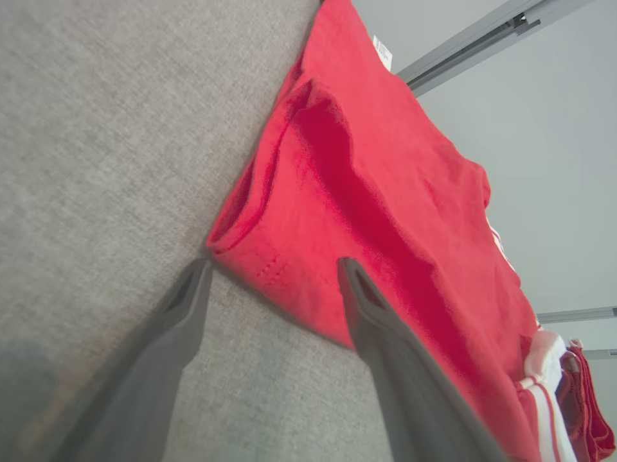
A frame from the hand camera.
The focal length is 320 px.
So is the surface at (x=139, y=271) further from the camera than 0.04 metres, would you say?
yes

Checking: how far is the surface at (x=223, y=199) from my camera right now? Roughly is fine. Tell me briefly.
Its depth is about 0.10 metres.

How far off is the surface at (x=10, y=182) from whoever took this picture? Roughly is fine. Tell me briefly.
0.06 metres from the camera.

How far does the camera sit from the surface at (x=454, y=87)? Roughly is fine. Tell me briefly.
That's 0.61 metres.

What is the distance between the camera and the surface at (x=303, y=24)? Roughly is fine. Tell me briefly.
I'd estimate 0.18 metres.

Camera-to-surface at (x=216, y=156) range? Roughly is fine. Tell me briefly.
I'd say 0.11 metres.

